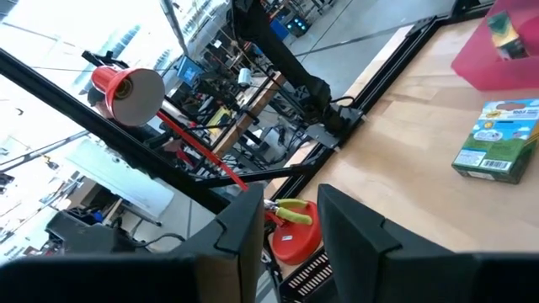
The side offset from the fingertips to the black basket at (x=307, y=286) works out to 5.7 cm right.
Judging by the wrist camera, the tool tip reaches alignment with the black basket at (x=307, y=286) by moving down.
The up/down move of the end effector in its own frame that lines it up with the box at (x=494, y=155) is 7.7 cm down.
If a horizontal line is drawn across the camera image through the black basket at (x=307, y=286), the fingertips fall above it.
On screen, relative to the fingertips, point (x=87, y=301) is lower.
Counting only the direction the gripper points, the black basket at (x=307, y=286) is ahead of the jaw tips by 26.7 cm.
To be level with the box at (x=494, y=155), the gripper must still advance 23.9 cm.
